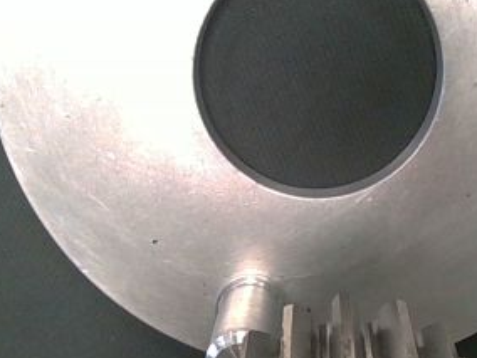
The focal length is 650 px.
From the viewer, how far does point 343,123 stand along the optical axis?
0.139 meters

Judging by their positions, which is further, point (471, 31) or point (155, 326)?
point (155, 326)

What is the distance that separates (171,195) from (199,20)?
36mm

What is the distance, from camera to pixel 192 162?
13.9 centimetres

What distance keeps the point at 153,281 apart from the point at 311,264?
1.41 inches

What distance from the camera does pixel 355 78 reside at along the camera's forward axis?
136 mm

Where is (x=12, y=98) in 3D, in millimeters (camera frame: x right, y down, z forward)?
(-46, -16, 139)

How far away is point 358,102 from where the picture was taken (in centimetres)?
13.7

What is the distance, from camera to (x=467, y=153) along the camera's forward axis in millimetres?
132

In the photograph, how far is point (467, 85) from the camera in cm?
12.8

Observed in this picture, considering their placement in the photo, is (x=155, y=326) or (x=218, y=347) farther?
(x=155, y=326)

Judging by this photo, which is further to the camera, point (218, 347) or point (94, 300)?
point (94, 300)

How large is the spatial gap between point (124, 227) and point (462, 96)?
0.076 m

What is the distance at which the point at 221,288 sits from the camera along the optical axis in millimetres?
145

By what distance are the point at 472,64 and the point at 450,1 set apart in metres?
0.013

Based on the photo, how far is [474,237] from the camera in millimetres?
136

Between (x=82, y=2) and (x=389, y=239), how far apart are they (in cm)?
7.9

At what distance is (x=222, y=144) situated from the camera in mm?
141

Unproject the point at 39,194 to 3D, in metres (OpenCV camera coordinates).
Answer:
(-0.043, 0.004, 0.144)

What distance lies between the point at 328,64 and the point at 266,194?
30 millimetres

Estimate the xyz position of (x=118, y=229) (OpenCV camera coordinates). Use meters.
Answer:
(-0.026, 0.011, 0.144)
